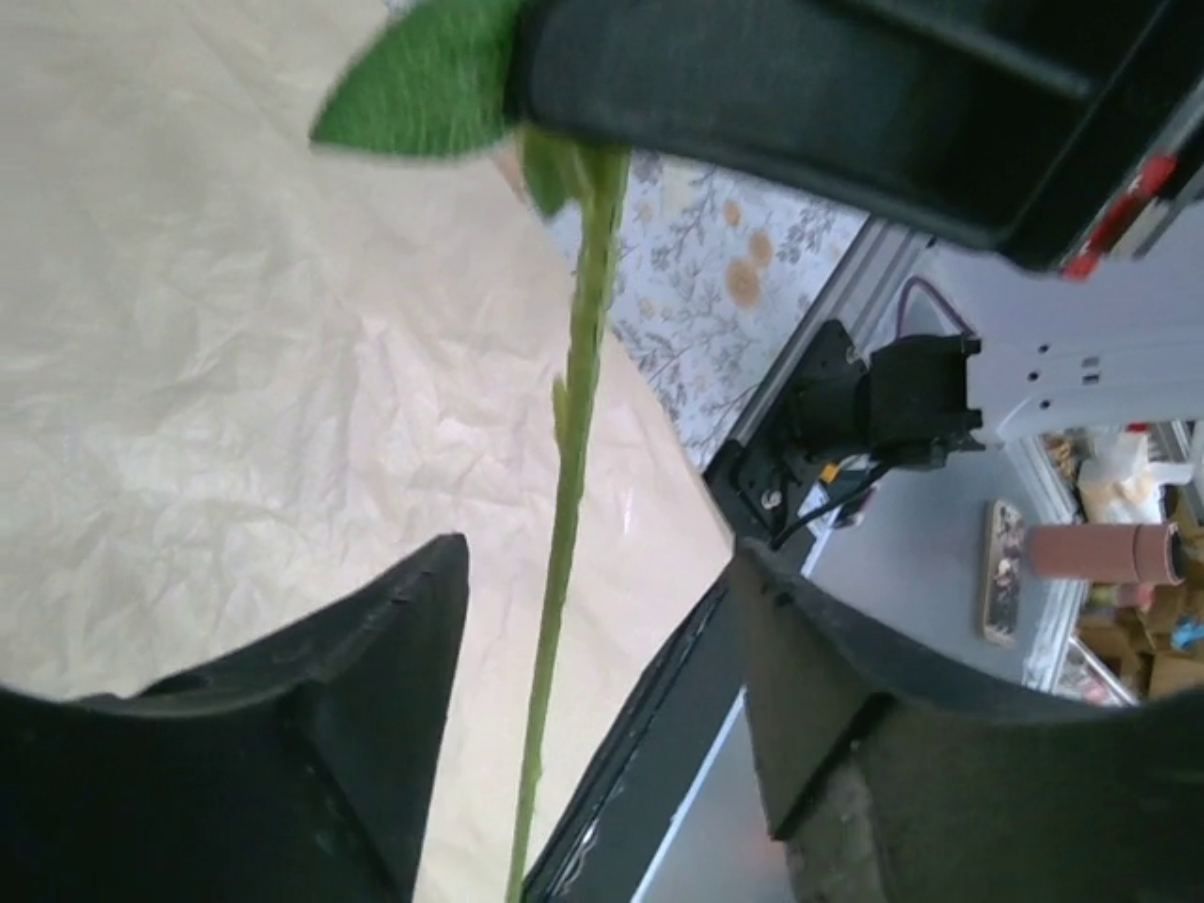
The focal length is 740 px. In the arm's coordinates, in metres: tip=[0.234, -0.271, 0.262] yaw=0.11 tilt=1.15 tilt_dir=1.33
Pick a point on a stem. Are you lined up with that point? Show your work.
Stem: at (604, 202)
Spot straight below the gripper: (276, 564)
Error right in the picture ≈ -0.034 m, ignoring height (the point only appears right of the landing spot because of the viewpoint)
Error up in the picture ≈ 0.045 m
Picture right, in the arm's axes = (cos(yaw), sin(yaw)) = (cos(0.11), sin(0.11)) = (0.994, 0.110)
Picture up, in the arm's axes = (-sin(yaw), cos(yaw)) = (-0.110, 0.994)
Move = error right · picture right + error up · picture up = -0.034 · (0.994, 0.110) + 0.045 · (-0.110, 0.994) = (-0.039, 0.041) m
Goal = tip + move = (0.234, -0.271) + (-0.039, 0.041) = (0.195, -0.230) m
Length of the move = √((-0.039)² + 0.041²) = 0.057 m
Lined up (within 0.02 m)? 0.057 ≥ 0.02, so no
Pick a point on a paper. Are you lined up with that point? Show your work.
Paper: at (286, 352)
Spot straight below the gripper: (276, 564)
Error right in the picture ≈ -0.005 m
Error up in the picture ≈ 0.100 m
Picture right, in the arm's axes = (cos(yaw), sin(yaw)) = (cos(0.11), sin(0.11)) = (0.994, 0.110)
Picture up, in the arm's axes = (-sin(yaw), cos(yaw)) = (-0.110, 0.994)
Move = error right · picture right + error up · picture up = -0.005 · (0.994, 0.110) + 0.100 · (-0.110, 0.994) = (-0.016, 0.099) m
Goal = tip + move = (0.234, -0.271) + (-0.016, 0.099) = (0.218, -0.172) m
Length of the move = √((-0.016)² + 0.099²) = 0.100 m
Lined up (within 0.02 m)? 0.100 ≥ 0.02, so no
